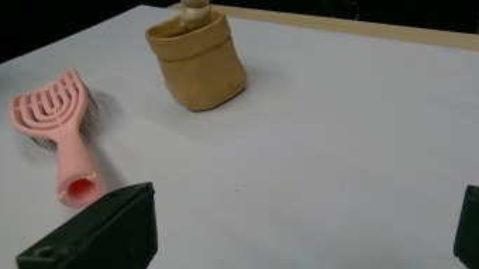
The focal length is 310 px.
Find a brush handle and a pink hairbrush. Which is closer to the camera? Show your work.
Brush handle: at (81, 180), depth ≈ 22.5 cm
Pink hairbrush: at (54, 111), depth ≈ 29.7 cm
Comparison: 22.5 < 29.7
Closer: brush handle
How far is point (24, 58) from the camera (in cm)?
51.9
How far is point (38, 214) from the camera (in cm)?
24.4
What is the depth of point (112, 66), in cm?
43.4
